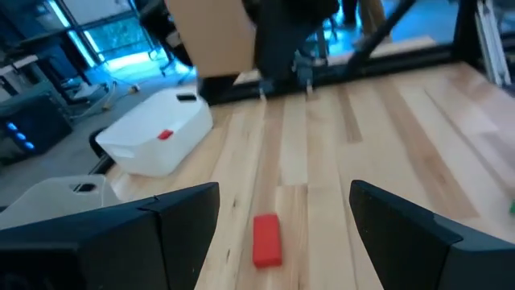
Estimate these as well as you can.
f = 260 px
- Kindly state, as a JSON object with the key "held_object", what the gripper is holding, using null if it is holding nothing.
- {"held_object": null}
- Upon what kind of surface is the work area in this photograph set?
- The work area is a wooden tabletop with light and darker strips.
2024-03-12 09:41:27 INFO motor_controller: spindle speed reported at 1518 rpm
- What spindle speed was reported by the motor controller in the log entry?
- The reported spindle speed was 1518 rpm.
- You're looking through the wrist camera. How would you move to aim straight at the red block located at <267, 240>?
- left 0.00 m and down 0.14 m
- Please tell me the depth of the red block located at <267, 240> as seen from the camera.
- 0.29 m
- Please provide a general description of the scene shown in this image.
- The image shows an indoor workspace with a striped wooden tabletop, viewed from behind the two dark fingers of a gripper. A red rectangular block lies on the table, and white containers stand towards the left, one of them with a small red item in it. Dark equipment and a bright window are visible in the blurred background.
